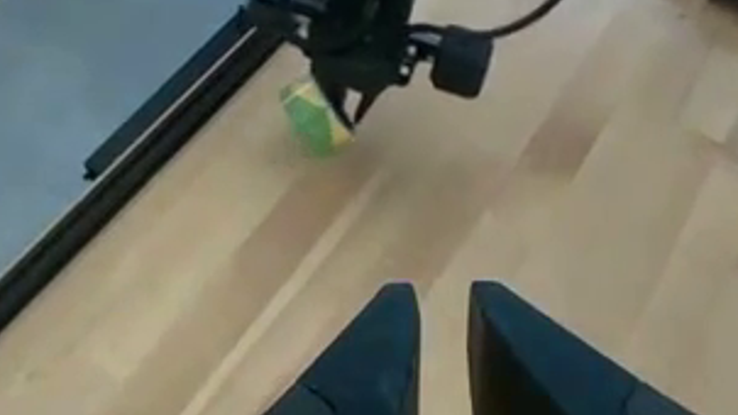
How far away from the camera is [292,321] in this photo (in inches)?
22.81

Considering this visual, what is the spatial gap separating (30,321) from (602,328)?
0.416 metres

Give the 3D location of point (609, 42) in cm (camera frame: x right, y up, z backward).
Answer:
(22.8, 15.7, -74.6)

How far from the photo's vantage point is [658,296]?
0.596m

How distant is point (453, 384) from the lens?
55.5 centimetres

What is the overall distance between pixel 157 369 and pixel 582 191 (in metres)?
0.359

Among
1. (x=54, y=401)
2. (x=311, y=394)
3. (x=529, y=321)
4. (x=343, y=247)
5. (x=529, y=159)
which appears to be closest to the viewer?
(x=311, y=394)

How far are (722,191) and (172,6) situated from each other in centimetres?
159.5

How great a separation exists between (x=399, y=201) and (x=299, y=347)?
0.484 feet

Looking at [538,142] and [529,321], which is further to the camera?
[538,142]

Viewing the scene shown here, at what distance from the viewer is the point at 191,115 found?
671 mm

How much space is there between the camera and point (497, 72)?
2.363ft

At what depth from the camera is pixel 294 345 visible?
0.568 meters

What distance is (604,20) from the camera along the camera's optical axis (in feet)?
2.496

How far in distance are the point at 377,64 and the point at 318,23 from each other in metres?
0.054

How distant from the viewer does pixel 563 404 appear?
0.071 m

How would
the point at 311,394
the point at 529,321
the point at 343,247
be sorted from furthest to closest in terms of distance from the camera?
the point at 343,247, the point at 529,321, the point at 311,394

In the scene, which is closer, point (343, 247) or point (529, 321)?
point (529, 321)

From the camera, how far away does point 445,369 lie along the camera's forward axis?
560 mm

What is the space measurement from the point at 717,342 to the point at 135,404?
1.357 ft

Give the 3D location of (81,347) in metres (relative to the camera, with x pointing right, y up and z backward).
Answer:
(-0.204, -0.100, -0.563)

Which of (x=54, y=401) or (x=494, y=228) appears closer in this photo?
(x=54, y=401)

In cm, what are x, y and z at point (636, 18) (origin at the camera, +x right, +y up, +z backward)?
(26.0, 18.5, -76.4)
